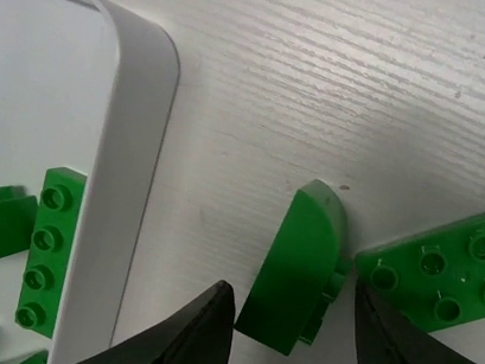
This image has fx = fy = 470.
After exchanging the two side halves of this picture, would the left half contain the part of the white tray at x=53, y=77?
no
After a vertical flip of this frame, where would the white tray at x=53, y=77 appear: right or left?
left
